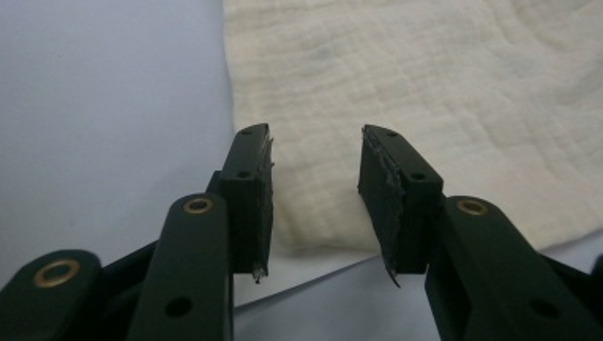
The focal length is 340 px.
Say which is more distant from the camera: pixel (273, 10) or pixel (346, 333). Pixel (273, 10).
Ranking pixel (139, 8) and pixel (397, 185) by distance from the camera, which comes out farther? Pixel (139, 8).
Find the depth of pixel (488, 234). Answer in meters. Around 0.069 m.
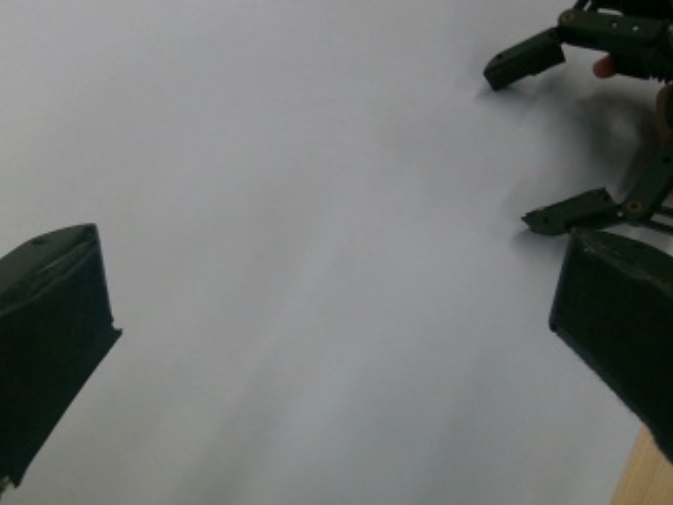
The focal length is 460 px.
Say which is more distant from the camera: pixel (162, 480) or pixel (526, 407). Pixel (526, 407).
Ranking pixel (123, 173) and pixel (24, 257) by distance from the camera, which comes out farther? Pixel (123, 173).
Find the depth of pixel (3, 167). Answer in meters. Around 0.224 m.
